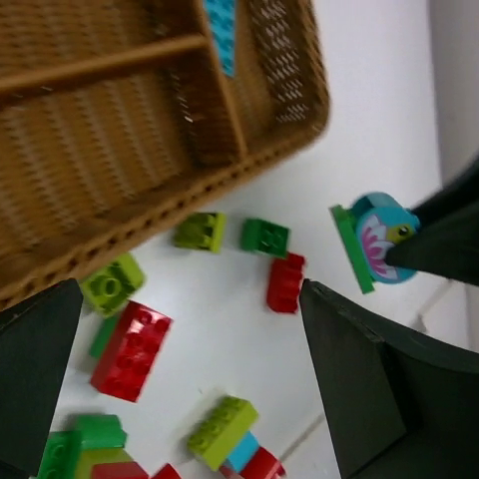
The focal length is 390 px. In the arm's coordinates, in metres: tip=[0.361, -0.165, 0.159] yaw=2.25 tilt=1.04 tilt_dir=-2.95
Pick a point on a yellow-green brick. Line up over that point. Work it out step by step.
Yellow-green brick: pixel (230, 421)
Where the gripper would land: (91, 273)
Offset right in the picture ~ 0.146 m
Offset up in the picture ~ -0.144 m
Picture right, in the arm's axes = (cos(yaw), sin(yaw)) = (cos(2.25), sin(2.25)) = (-0.628, 0.778)
Picture up, in the arm's axes = (-sin(yaw), cos(yaw)) = (-0.778, -0.628)
Move = offset right * picture right + offset up * picture up = 0.146 * (-0.628, 0.778) + (-0.144) * (-0.778, -0.628) = (0.020, 0.204) m
New position = tip + move = (0.361, -0.165) + (0.020, 0.204) = (0.381, 0.039) m
Length of the move = sqrt(0.020**2 + 0.204**2) = 0.205 m
Already lined up (within 0.02 m)? 0.205 >= 0.02, so no
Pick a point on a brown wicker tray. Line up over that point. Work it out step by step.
Brown wicker tray: pixel (57, 130)
Where the gripper would land: (91, 273)
Offset right in the picture ~ -0.003 m
Offset up in the picture ~ 0.092 m
Picture right, in the arm's axes = (cos(yaw), sin(yaw)) = (cos(2.25), sin(2.25)) = (-0.628, 0.778)
Picture up, in the arm's axes = (-sin(yaw), cos(yaw)) = (-0.778, -0.628)
Move = offset right * picture right + offset up * picture up = -0.003 * (-0.628, 0.778) + 0.092 * (-0.778, -0.628) = (-0.070, -0.060) m
New position = tip + move = (0.361, -0.165) + (-0.070, -0.060) = (0.291, -0.225) m
Length of the move = sqrt((-0.070)**2 + (-0.060)**2) = 0.092 m
Already lined up (within 0.02 m)? 0.092 >= 0.02, so no
